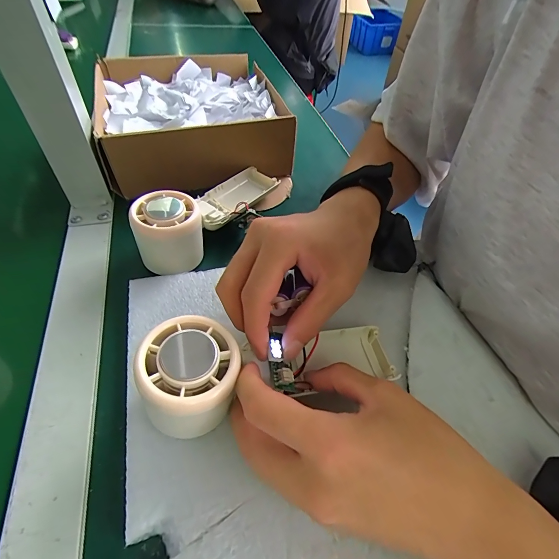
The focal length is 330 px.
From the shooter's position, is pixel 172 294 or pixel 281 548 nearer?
pixel 281 548

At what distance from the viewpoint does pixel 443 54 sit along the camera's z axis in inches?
9.37

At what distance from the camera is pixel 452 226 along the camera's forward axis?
25.4cm

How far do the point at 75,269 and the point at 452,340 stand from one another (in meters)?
0.315

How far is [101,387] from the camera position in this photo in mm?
226

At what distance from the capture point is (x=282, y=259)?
0.610 ft

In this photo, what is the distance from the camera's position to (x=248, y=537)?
0.173 metres

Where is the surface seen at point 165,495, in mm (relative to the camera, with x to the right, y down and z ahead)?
(-63, 119, 180)

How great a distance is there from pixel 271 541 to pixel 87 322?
19.7 cm

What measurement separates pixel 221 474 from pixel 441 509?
115 mm

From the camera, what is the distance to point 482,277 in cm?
22.4

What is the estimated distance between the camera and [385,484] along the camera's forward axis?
140 mm

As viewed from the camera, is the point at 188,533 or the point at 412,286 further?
the point at 412,286

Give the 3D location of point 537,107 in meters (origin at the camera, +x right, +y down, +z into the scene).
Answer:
(0.142, -0.094, 0.179)

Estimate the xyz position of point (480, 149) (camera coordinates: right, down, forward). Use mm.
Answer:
(137, -89, 223)

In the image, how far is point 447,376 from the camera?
227 millimetres

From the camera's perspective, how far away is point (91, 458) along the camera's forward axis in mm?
201

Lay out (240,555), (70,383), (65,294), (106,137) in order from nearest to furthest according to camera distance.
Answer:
(240,555), (70,383), (65,294), (106,137)

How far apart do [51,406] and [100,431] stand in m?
0.039

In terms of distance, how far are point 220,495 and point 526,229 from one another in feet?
0.768

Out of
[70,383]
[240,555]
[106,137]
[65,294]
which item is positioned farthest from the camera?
[106,137]

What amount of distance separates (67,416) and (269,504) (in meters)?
0.142

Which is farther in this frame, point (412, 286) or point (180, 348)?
point (412, 286)
